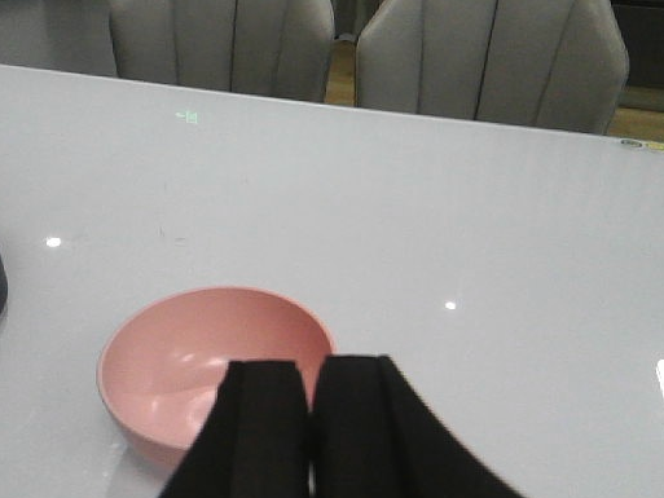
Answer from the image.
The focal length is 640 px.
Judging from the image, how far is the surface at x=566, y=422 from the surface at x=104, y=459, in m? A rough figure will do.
0.28 m.
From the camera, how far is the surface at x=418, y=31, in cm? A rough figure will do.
117 cm.
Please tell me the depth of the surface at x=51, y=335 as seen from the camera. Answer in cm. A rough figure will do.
46 cm.
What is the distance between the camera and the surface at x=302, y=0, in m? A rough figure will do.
1.20 m.
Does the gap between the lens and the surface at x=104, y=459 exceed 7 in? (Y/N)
Y.
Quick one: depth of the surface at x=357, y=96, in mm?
1175 mm.
